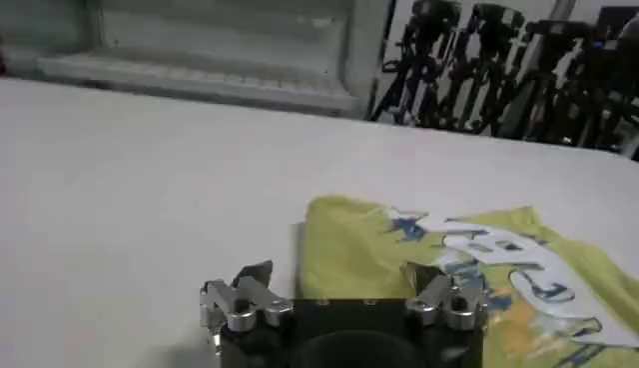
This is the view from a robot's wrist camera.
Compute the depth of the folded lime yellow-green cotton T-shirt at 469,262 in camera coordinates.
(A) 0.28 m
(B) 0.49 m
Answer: (A) 0.28 m
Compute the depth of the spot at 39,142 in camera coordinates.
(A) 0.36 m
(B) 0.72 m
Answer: (A) 0.36 m
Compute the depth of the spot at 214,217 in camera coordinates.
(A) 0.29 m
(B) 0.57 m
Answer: (A) 0.29 m
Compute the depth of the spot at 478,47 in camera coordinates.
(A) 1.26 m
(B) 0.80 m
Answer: (A) 1.26 m
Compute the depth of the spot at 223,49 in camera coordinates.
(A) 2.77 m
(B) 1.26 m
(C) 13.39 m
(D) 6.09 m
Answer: (B) 1.26 m
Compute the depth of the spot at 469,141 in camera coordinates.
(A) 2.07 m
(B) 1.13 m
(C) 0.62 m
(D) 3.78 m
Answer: (C) 0.62 m
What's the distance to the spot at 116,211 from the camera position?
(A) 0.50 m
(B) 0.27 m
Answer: (B) 0.27 m
